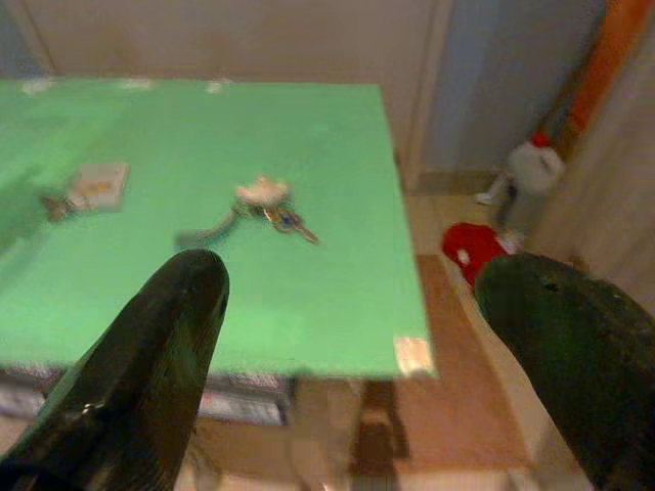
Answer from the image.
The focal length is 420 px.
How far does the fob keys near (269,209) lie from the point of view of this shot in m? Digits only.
0.397

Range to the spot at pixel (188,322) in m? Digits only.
0.076

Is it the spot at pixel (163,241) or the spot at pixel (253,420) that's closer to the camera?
spot at pixel (253,420)

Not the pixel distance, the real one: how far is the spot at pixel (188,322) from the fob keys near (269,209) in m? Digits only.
0.326

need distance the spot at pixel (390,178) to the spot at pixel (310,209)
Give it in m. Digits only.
0.102

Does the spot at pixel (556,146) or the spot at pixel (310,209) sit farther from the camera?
spot at pixel (556,146)

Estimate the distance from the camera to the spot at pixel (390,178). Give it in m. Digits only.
0.451

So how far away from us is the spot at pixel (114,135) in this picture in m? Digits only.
0.501

